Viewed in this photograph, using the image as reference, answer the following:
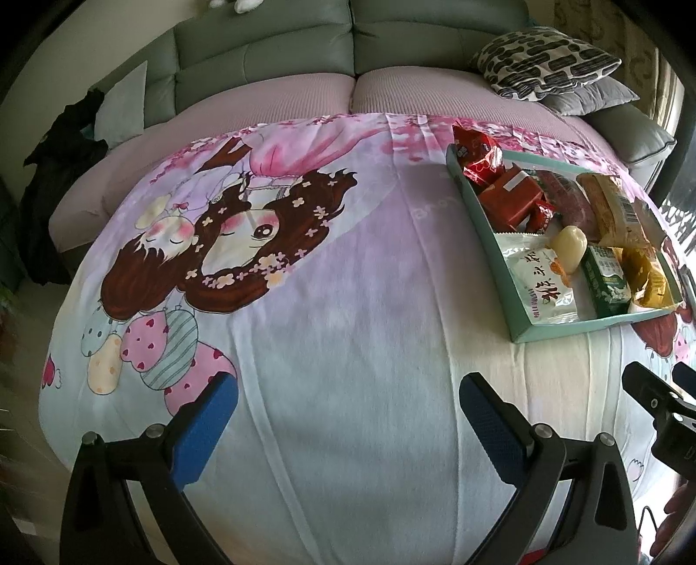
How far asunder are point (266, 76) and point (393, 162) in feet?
2.79

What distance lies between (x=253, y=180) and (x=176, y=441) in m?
0.30

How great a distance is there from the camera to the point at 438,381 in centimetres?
15.6

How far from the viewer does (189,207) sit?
27.6cm

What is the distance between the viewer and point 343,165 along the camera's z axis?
28.9cm

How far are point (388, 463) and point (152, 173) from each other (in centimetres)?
56.3

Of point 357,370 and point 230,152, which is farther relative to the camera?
point 230,152

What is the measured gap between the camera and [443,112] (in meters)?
0.39

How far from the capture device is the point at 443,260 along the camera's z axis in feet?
0.67

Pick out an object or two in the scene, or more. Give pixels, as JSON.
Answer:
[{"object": "grey sofa", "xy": [270, 57]}]

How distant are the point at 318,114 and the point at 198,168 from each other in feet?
0.90

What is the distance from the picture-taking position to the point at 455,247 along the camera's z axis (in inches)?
8.29

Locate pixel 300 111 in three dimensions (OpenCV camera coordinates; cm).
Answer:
(-10.0, -40.3, 46.3)

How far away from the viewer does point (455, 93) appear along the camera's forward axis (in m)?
0.43

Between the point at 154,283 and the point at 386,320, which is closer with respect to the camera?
the point at 386,320

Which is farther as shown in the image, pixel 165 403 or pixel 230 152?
pixel 230 152

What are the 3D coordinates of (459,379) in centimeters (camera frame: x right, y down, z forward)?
(7.2, 5.1, 15.5)

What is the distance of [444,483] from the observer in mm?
122
